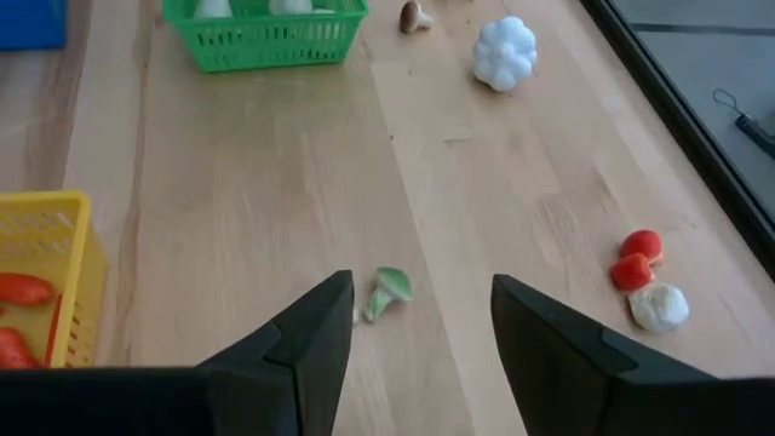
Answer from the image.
### which way do i move the gripper sideways to line up with the whitish bulb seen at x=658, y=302?
Right

### Say right or left: which way should the green basket seen at x=257, y=40 move to be centred horizontally in this photo?
Right

### in the image, relative to the brown mushroom, is the whitish bulb left or right?
Right

